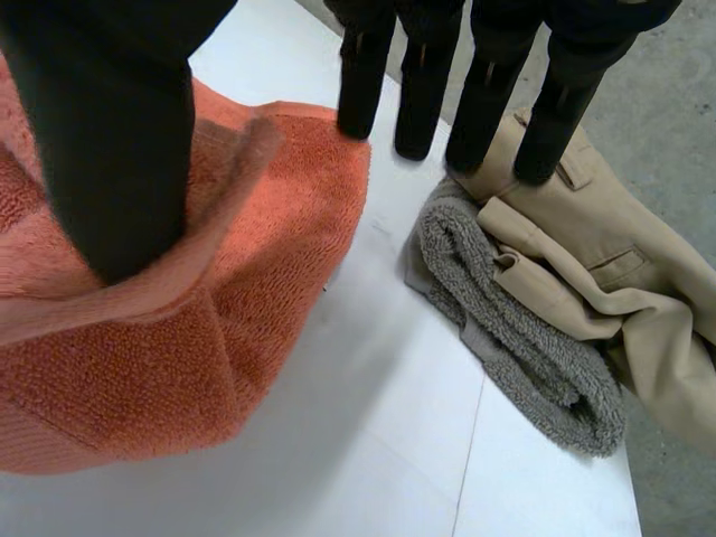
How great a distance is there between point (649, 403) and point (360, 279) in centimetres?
18.3

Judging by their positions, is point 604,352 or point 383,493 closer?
point 383,493

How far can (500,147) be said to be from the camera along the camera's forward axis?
247 mm

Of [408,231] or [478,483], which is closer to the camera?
[478,483]

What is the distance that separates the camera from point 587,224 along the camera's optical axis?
0.770ft

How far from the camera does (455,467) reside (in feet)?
0.719

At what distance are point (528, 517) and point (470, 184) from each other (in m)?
0.190

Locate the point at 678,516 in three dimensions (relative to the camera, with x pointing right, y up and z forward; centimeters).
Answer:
(60.5, -46.9, 81.6)

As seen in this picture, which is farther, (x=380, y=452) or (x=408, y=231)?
(x=408, y=231)

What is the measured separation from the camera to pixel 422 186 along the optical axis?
430 millimetres

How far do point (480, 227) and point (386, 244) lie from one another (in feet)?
0.253

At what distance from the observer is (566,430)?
0.267 m

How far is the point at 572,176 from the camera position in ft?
0.762

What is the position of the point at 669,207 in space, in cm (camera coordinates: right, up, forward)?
(43.1, 7.8, 59.6)

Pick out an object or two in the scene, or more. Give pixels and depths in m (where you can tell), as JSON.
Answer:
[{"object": "towel", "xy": [135, 382]}, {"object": "crumpled beige garment", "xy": [604, 257], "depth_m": 0.240}]

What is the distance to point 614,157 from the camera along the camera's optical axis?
1.949 feet

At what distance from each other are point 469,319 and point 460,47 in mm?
466

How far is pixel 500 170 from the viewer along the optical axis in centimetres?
25.2
